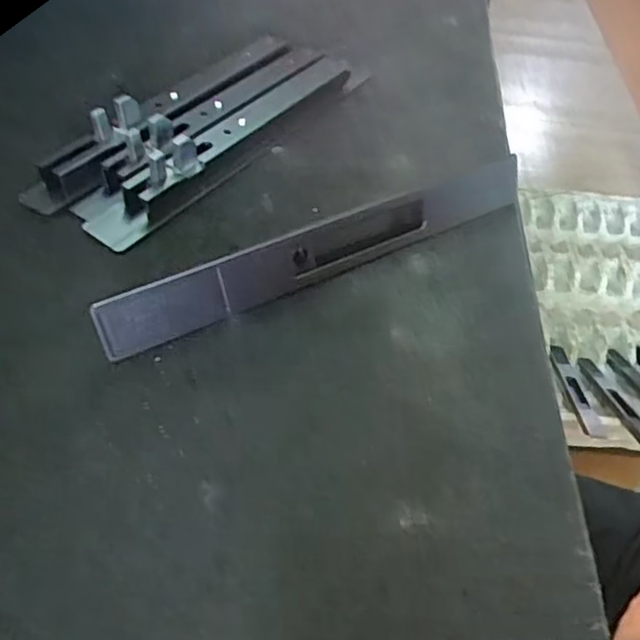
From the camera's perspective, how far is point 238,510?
219mm

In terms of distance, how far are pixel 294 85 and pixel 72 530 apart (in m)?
0.278

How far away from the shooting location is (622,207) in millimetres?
1212

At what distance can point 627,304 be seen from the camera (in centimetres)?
108.5

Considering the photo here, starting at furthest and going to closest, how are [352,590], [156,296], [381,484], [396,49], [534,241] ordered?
[534,241] > [396,49] > [156,296] > [381,484] > [352,590]

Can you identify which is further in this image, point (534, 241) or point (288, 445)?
point (534, 241)

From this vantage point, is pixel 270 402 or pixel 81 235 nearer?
pixel 270 402

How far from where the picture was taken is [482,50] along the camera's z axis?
0.428 m

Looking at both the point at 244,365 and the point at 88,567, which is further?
the point at 244,365

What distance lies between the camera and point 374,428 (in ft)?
0.803

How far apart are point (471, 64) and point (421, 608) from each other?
347 millimetres

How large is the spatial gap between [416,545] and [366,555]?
0.017 meters

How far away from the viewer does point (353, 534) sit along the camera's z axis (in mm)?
216

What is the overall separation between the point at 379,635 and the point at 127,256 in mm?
194

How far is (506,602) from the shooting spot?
202mm

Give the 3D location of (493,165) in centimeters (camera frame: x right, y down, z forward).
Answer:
(9.0, -8.0, 32.8)

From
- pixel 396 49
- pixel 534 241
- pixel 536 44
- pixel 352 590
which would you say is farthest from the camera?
pixel 536 44

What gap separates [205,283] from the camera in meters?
0.261

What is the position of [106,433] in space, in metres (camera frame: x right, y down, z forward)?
(-0.080, 0.042, 0.237)

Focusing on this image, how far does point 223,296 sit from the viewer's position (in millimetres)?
267

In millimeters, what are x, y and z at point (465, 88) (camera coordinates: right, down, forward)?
(93, -148, 405)

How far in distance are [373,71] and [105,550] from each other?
0.329 meters

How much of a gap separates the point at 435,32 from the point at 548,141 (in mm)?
1378
